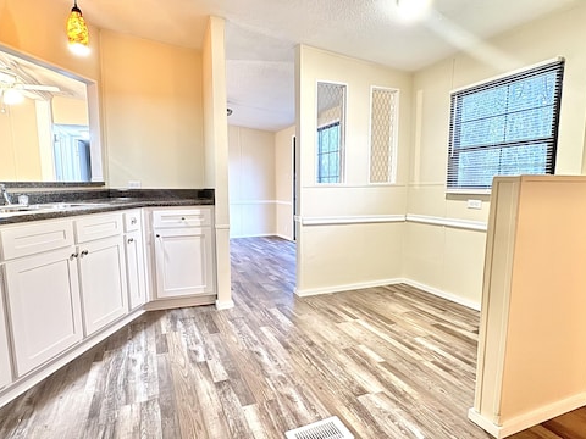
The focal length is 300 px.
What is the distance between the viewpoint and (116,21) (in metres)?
2.56

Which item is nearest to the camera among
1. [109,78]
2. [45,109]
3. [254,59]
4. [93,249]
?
[93,249]

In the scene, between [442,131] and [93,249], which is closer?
[93,249]

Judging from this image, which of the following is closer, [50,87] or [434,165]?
[50,87]

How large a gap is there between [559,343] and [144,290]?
278 cm

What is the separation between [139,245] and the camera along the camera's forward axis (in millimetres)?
2512

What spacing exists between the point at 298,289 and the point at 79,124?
2.72m

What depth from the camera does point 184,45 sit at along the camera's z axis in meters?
3.01

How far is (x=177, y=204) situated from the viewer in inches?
104

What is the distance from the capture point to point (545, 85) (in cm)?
254

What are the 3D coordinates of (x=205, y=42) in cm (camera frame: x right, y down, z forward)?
(-84, -168, 280)

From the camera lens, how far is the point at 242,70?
11.9 feet

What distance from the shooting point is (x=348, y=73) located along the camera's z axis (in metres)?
3.30

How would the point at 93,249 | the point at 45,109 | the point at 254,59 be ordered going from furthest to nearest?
the point at 254,59 → the point at 45,109 → the point at 93,249

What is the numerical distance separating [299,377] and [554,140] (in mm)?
2524

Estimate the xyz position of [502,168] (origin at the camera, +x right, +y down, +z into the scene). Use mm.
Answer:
(1771, -437, 2856)

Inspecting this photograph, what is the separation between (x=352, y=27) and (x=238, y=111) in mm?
3221

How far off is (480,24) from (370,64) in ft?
3.38

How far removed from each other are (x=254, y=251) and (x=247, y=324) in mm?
3073

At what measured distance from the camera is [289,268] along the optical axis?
443cm

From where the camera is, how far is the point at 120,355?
197 cm

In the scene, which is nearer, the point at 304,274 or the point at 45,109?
the point at 45,109

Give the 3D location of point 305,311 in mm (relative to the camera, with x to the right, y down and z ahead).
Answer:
(97, 866, 2894)
